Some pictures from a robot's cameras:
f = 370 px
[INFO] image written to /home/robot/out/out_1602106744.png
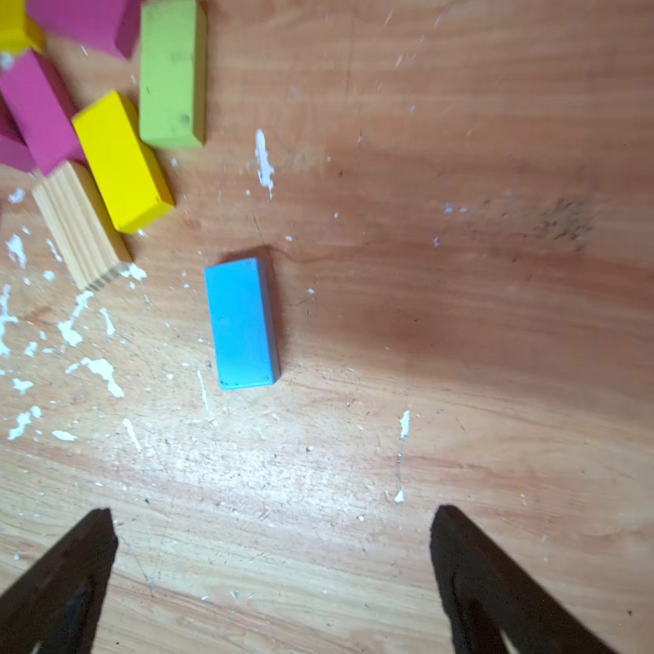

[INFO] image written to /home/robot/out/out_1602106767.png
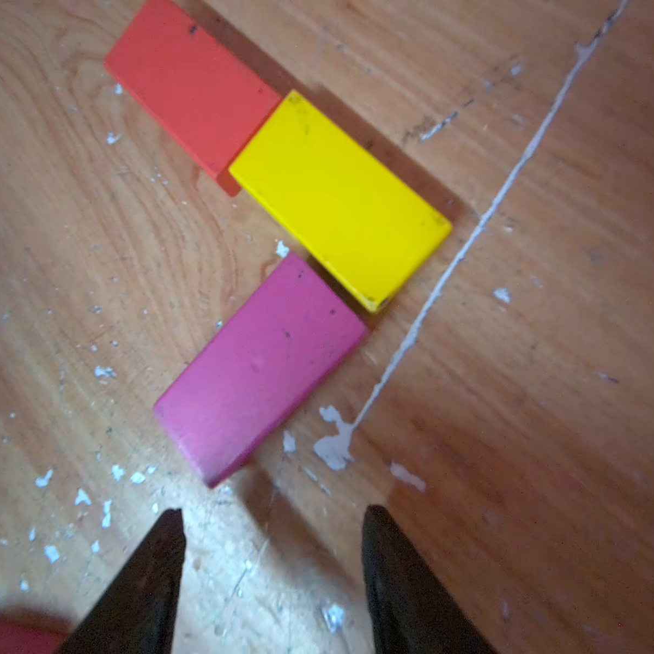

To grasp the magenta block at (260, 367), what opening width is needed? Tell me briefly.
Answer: Maybe 0.030 m.
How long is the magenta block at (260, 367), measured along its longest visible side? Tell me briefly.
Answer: Best guess, 0.060 m.
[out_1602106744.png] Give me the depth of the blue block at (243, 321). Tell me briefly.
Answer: Close to 0.179 m.
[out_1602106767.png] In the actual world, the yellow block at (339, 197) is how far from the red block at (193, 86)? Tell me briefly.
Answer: About 0.060 m.
